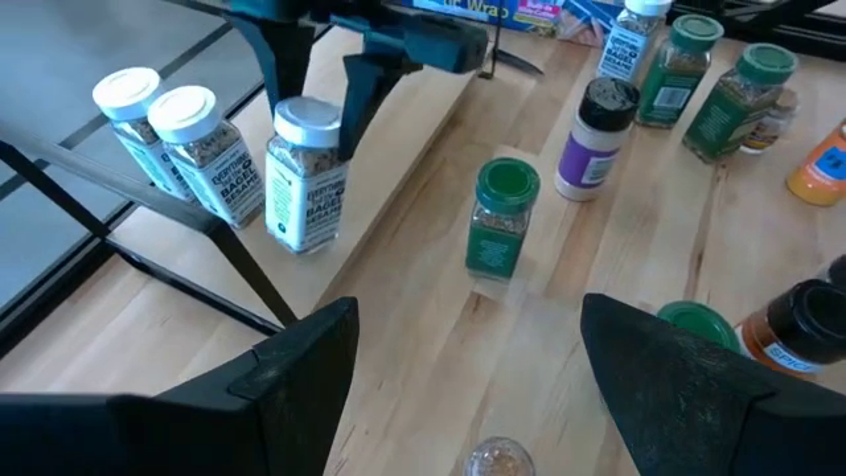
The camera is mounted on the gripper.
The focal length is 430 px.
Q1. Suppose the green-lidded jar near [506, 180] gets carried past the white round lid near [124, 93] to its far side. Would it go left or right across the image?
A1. Left

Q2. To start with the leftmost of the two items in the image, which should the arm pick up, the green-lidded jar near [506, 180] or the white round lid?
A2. The white round lid

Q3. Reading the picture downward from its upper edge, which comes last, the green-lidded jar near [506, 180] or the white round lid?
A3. The green-lidded jar

